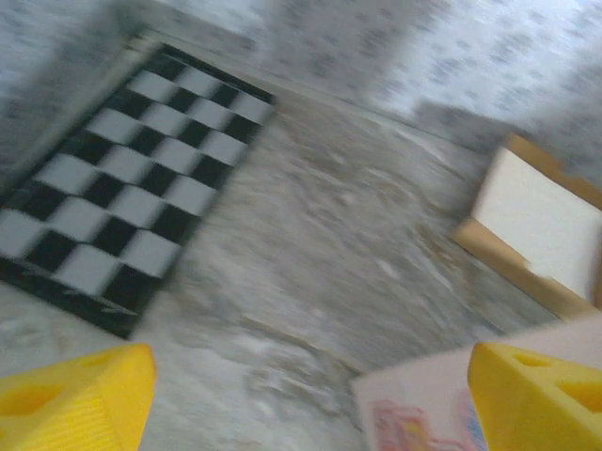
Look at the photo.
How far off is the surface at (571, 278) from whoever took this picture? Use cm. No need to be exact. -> The depth is 52 cm.
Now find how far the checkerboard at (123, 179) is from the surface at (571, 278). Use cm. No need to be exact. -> roughly 60 cm
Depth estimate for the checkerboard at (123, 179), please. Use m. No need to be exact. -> It's 0.40 m away.
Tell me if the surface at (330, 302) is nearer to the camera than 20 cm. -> No.
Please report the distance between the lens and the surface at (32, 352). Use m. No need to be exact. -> Approximately 0.34 m.
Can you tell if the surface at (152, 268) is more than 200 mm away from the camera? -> Yes.
